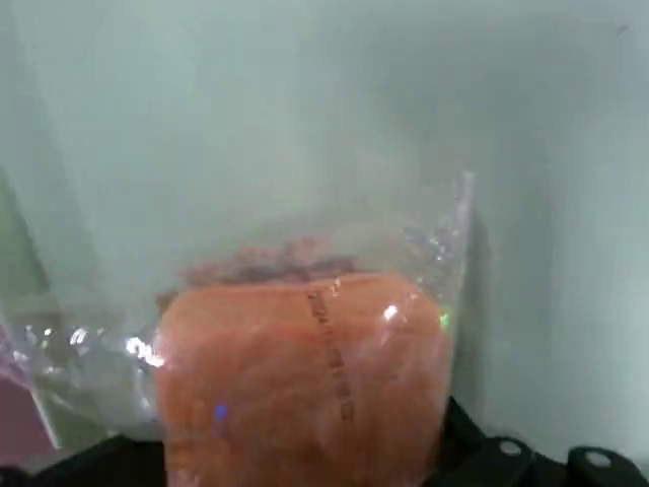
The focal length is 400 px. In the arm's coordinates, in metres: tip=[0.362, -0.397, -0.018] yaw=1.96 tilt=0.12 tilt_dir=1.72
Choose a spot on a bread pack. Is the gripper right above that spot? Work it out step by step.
Bread pack: pixel (304, 375)
Where the gripper would land: (305, 376)
Error right in the picture ≈ -0.002 m
Error up in the picture ≈ 0.026 m
Picture right, in the arm's axes = (cos(yaw), sin(yaw)) = (cos(1.96), sin(1.96)) = (-0.379, 0.925)
Picture up, in the arm's axes = (-sin(yaw), cos(yaw)) = (-0.925, -0.379)
Move = error right × picture right + error up × picture up = -0.002 × (-0.379, 0.925) + 0.026 × (-0.925, -0.379) = (-0.023, -0.012) m
New position = tip + move = (0.362, -0.397) + (-0.023, -0.012) = (0.339, -0.409) m
Distance to move = √((-0.023)² + (-0.012)²) = 0.026 m
Lined up (within 0.02 m)? 0.026 ≥ 0.02, so no
